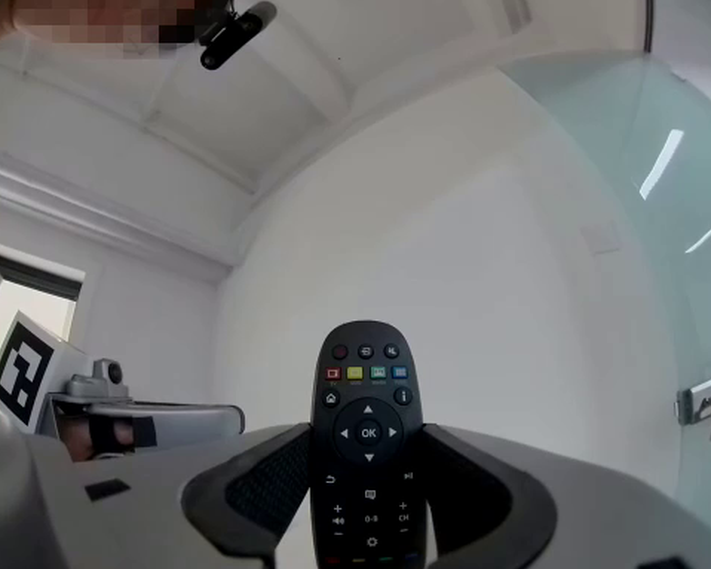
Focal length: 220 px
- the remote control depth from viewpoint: 9 centimetres
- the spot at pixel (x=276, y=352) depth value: 101 centimetres
